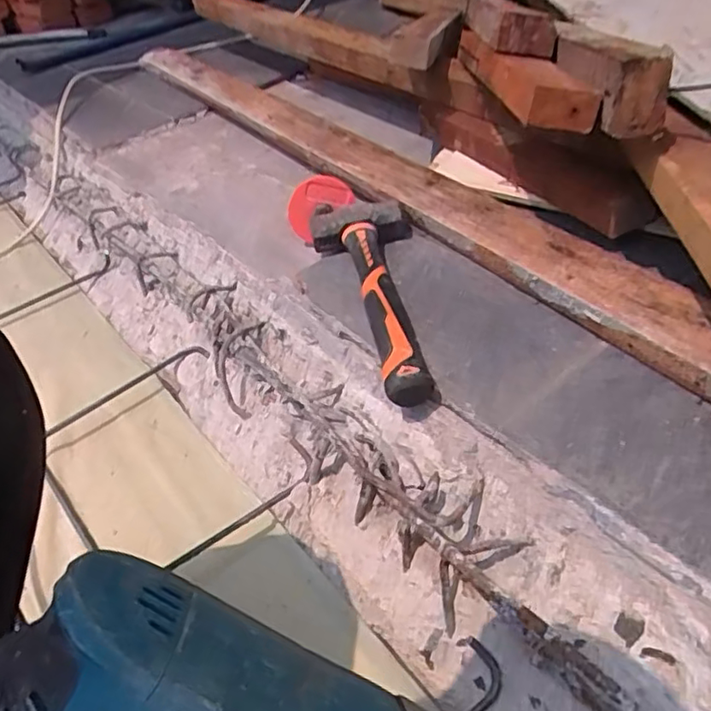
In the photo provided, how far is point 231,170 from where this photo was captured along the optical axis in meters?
0.878

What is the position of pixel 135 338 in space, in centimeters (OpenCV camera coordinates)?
(-29.6, -2.2, 81.6)

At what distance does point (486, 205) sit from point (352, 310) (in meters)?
0.172

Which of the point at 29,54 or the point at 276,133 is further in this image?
the point at 29,54

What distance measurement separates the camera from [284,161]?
88.2 centimetres

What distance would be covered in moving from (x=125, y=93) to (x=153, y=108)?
0.095m

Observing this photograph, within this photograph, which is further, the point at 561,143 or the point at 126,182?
the point at 126,182

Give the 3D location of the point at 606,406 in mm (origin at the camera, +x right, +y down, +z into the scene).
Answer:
(189, 38, 457)

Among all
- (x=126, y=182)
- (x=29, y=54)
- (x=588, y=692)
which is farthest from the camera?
(x=29, y=54)

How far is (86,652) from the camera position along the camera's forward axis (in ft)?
0.577

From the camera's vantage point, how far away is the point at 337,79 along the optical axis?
3.286 ft

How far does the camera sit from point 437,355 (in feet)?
1.748

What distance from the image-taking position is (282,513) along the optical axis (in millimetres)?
591

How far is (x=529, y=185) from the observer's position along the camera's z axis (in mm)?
660

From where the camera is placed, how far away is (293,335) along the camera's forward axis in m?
0.636

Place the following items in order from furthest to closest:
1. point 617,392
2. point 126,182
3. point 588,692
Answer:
point 126,182, point 617,392, point 588,692

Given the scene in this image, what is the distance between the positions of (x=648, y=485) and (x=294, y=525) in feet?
1.011

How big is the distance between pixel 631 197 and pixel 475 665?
0.422 m

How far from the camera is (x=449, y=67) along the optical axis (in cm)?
73.8

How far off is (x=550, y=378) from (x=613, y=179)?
20.6 centimetres

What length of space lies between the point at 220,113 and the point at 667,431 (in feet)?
2.825

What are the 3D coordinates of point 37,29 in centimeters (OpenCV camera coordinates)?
(-75.3, -77.2, 143.3)

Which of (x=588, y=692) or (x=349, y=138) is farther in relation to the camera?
(x=349, y=138)
